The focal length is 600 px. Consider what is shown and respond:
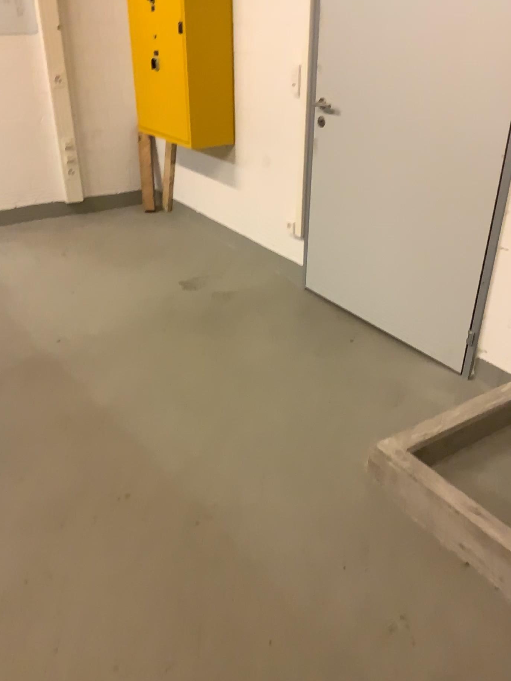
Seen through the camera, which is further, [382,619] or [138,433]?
[138,433]

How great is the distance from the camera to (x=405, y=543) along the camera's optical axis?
6.01ft

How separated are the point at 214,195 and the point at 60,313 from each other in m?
1.44

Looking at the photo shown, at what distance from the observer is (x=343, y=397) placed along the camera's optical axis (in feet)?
8.29

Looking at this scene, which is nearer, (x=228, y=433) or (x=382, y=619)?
(x=382, y=619)

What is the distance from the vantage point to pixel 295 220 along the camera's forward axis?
3.35m

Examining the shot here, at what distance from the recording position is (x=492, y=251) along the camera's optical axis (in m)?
2.33

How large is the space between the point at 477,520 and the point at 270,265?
7.66 feet

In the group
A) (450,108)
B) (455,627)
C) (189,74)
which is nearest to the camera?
(455,627)

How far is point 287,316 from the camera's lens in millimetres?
3195

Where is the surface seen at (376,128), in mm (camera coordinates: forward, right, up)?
(2637, 541, 946)

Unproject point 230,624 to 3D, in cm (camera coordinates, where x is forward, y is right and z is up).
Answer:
(159, -6, -75)

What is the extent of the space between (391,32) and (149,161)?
2.58 meters

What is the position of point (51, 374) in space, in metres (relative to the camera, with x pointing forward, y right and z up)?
(2.69, -0.92, -0.15)

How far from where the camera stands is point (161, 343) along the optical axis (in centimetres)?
293

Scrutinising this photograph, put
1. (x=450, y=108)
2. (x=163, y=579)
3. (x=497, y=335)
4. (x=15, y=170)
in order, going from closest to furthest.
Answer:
(x=163, y=579) < (x=450, y=108) < (x=497, y=335) < (x=15, y=170)

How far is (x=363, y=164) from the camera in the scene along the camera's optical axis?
109 inches

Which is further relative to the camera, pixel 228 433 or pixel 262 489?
pixel 228 433

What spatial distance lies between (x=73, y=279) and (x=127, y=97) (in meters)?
1.79

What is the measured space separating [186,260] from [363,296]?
4.45ft

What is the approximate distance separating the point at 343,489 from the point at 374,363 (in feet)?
2.88

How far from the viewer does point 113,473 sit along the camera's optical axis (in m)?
2.11

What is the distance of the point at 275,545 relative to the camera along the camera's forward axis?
1.82 meters
